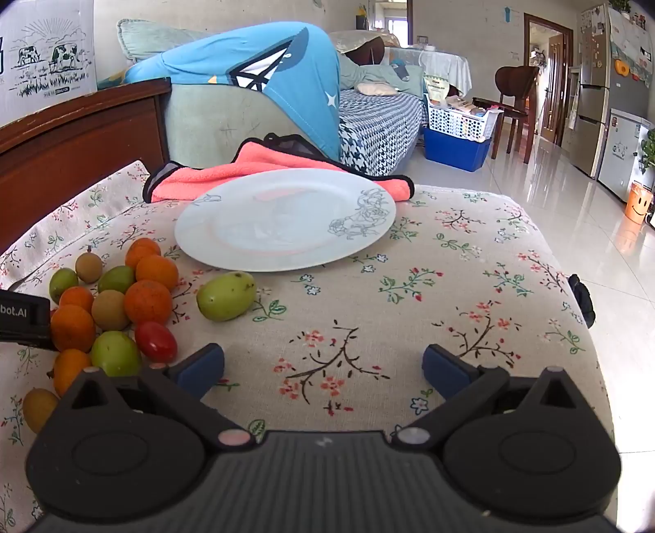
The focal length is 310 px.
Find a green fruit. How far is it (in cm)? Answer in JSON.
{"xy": [226, 296], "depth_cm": 16.5}
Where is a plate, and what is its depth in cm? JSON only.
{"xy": [287, 222], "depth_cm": 27.3}
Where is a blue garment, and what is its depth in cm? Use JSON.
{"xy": [262, 74], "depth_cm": 35.8}
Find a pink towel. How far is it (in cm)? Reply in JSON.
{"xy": [229, 172], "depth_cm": 35.2}
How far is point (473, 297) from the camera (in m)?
0.194
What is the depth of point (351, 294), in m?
0.198
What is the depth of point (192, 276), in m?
0.212
